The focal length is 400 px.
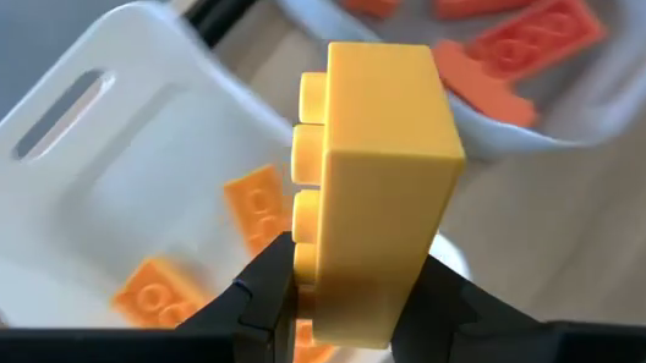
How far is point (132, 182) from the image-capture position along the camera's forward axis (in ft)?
0.782

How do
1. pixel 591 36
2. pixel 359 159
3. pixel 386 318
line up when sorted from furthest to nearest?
pixel 591 36 → pixel 386 318 → pixel 359 159

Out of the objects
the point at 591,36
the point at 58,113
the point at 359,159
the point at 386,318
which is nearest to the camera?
the point at 359,159

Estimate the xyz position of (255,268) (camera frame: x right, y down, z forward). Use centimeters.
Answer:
(-1.4, 1.8, 8.1)

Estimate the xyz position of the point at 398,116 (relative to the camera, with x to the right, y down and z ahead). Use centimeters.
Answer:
(1.2, -1.1, 6.5)

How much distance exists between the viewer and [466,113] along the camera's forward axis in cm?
18.8

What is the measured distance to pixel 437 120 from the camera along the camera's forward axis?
0.065 m

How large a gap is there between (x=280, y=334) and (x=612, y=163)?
254 millimetres

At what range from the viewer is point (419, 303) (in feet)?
0.250

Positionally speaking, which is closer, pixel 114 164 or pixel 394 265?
pixel 394 265

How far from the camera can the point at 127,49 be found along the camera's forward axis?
18.8 cm

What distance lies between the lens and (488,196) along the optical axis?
0.787 feet

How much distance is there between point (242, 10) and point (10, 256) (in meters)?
0.190

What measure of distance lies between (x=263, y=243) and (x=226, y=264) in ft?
0.116

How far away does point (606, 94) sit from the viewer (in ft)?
0.614

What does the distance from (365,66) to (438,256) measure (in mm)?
107

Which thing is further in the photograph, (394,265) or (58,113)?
(58,113)

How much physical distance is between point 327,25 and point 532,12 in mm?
117

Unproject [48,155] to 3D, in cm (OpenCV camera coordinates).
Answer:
(-13.9, -1.3, 19.3)

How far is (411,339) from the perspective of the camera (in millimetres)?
80

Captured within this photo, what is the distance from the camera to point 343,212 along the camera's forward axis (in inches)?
2.63
